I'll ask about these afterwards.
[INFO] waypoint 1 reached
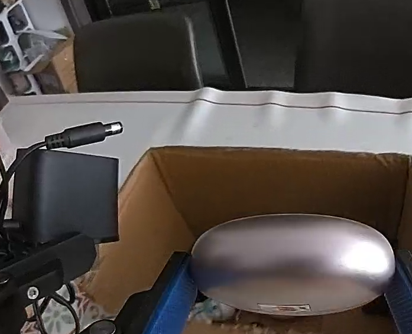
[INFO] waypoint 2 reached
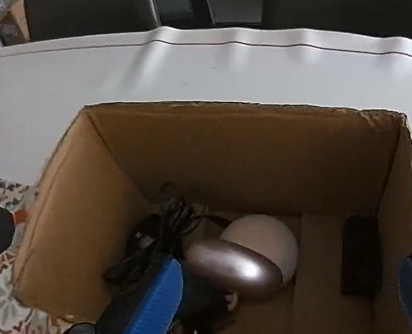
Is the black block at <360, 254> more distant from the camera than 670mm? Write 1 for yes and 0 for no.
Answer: 0
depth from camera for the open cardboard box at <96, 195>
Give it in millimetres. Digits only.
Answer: 299
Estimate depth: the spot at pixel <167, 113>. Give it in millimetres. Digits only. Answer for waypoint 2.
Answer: 248
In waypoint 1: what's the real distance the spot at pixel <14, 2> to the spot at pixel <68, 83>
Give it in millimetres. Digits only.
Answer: 614
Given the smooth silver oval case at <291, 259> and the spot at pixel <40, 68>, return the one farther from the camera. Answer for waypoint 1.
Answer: spot at pixel <40, 68>
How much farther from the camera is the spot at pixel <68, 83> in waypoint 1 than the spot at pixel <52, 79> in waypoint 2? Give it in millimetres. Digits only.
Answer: 1366
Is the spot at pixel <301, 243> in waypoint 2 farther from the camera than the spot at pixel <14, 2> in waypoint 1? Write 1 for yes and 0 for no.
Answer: 0
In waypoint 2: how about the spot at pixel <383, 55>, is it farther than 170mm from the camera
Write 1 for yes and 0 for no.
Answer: 1
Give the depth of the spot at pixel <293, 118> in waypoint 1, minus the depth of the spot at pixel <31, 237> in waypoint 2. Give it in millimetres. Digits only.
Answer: 320
